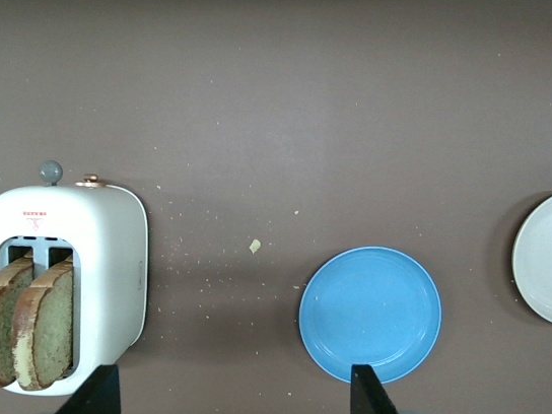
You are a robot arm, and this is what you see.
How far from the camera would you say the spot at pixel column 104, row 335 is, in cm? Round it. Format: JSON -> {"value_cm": 40}
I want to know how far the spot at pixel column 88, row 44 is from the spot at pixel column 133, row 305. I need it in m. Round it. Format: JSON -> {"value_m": 0.36}
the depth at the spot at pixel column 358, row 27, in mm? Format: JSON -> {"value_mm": 548}
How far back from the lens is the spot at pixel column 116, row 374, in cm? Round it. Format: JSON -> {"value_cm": 14}
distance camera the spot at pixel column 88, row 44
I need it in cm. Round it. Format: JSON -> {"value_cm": 53}
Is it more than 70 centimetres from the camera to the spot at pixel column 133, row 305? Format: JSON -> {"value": false}
